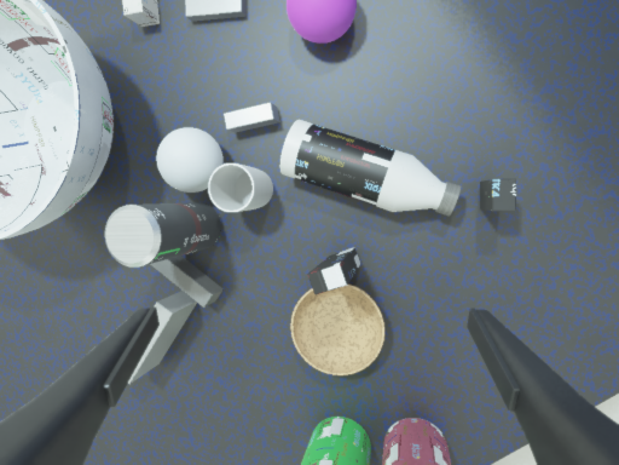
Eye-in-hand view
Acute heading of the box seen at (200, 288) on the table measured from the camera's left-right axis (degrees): 36
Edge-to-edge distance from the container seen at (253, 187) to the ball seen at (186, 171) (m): 0.009
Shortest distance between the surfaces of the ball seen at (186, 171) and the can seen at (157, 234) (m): 0.011
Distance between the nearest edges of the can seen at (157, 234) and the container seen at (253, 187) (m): 0.027
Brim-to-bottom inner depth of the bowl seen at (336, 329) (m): 0.028
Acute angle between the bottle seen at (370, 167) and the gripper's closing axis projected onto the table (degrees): 19
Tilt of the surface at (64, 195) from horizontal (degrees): 84
